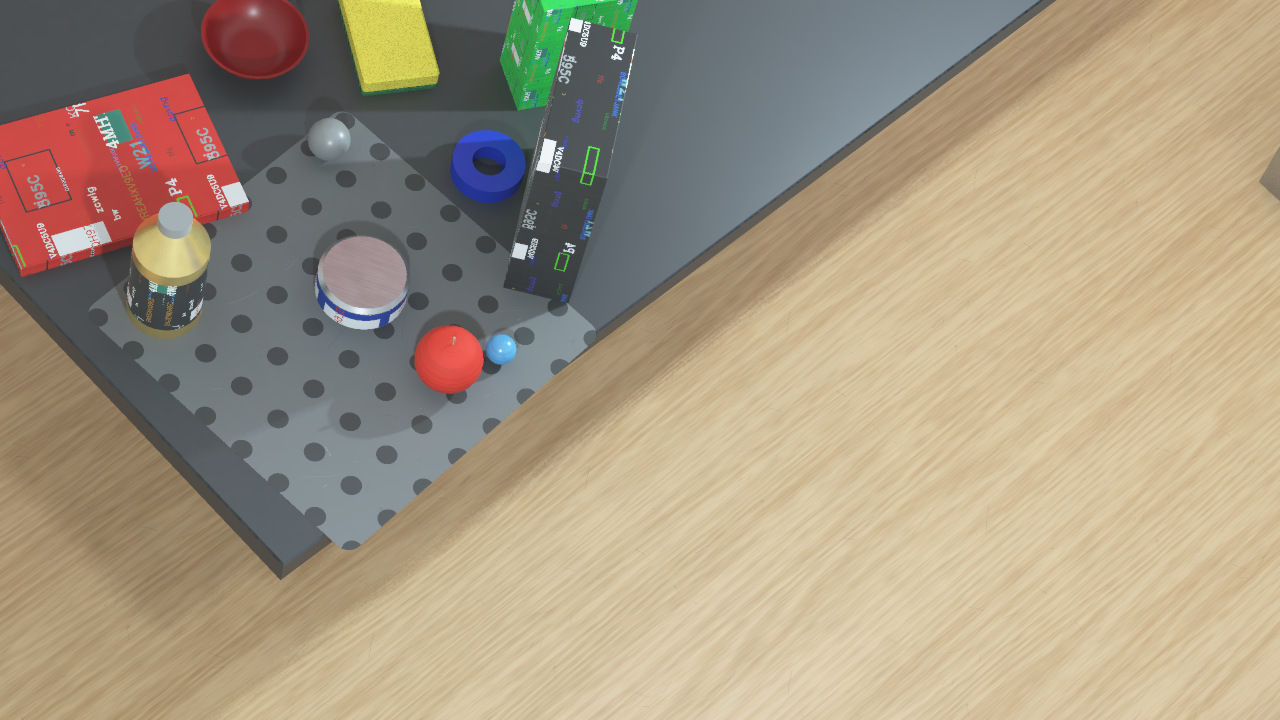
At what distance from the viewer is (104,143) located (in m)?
3.422

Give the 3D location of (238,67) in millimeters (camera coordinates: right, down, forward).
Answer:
(-379, -276, 3505)

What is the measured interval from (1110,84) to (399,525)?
111.5 centimetres

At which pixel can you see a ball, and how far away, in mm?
(329, 139), 3443 mm

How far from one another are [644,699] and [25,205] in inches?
40.88

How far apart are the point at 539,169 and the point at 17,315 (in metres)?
1.108

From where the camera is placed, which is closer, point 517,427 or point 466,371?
point 466,371

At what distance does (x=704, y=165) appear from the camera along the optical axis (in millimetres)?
3548

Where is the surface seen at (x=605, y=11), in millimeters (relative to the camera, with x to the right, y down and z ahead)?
(-32, -322, 3435)

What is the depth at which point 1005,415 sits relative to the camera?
4.349 meters

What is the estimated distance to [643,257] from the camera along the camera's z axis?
3.483m

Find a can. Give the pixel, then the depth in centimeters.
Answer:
(362, 282), 337.3 centimeters

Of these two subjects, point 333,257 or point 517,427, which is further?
point 517,427

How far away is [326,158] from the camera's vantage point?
345.5cm

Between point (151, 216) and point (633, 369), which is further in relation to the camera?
point (633, 369)

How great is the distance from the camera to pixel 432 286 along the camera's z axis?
3.426 metres

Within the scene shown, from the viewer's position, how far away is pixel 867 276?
441.2cm

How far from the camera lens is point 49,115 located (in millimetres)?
3427

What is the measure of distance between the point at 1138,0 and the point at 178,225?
71.80 inches
